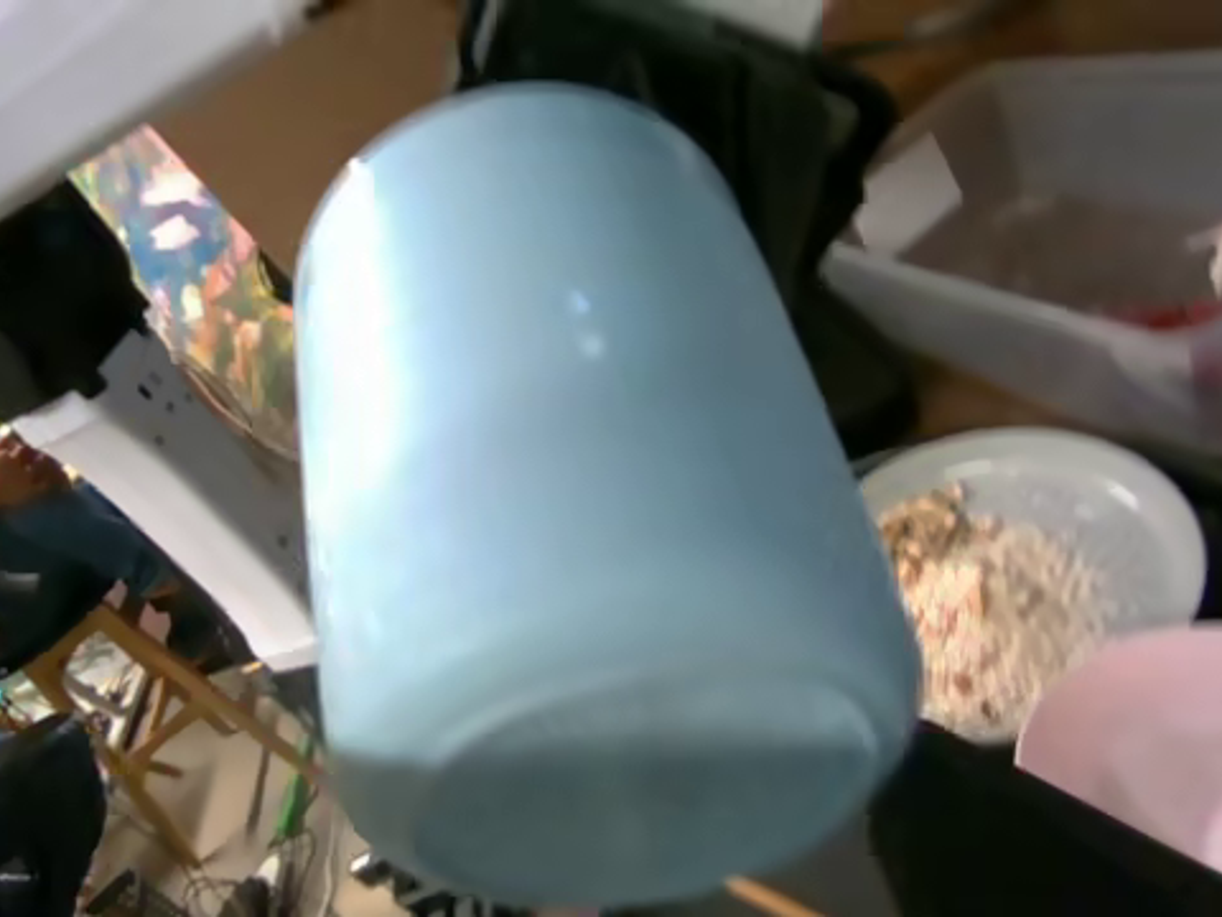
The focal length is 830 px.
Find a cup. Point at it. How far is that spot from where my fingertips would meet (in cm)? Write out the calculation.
Where the fingertips would meet: at (487, 761), depth ≈ 9.5 cm
Cup: at (571, 485), depth ≈ 7.3 cm
Forward = object depth - fingertip depth = 7.3 - 9.5 = -2.2 cm
Right of the fingertips ≈ 0.7 cm
Down from the fingertips ≈ -3.2 cm
Total distance = √(forward² + right² + down²) = √((-2.2)² + 0.7² + (-3.2)²) = 3.9 cm
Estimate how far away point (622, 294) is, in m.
0.09
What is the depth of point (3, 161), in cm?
29.3
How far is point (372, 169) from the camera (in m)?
0.11
